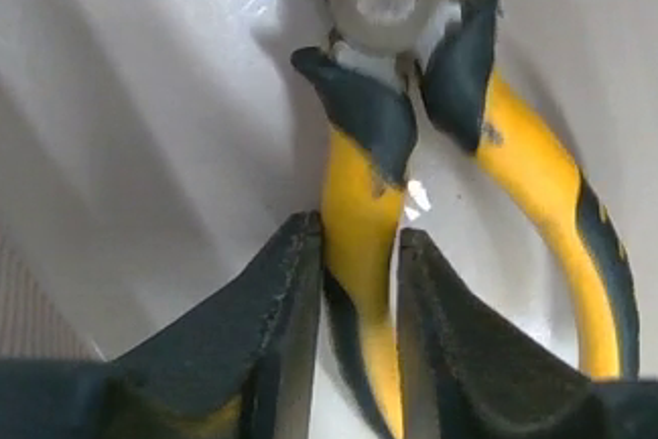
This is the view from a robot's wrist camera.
How far away is the handle seen at (472, 102) from the hand's fingertips? Round it. Answer: 4 cm.
